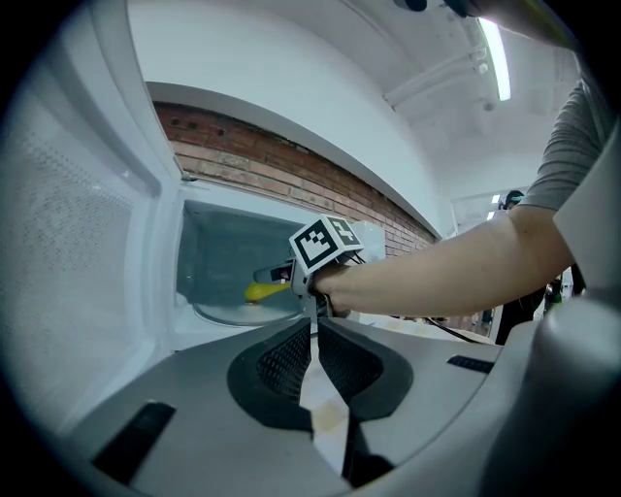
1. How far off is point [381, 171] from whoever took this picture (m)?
Roughly 0.771 m.
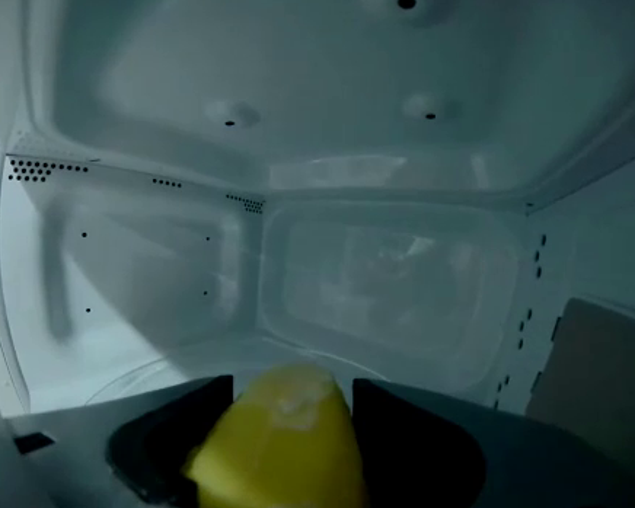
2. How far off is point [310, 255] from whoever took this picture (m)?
Roughly 0.260 m.
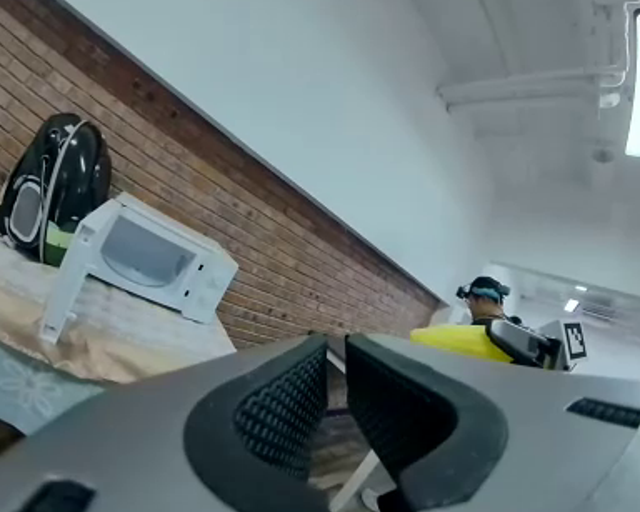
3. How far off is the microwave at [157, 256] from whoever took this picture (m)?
Roughly 0.878 m.
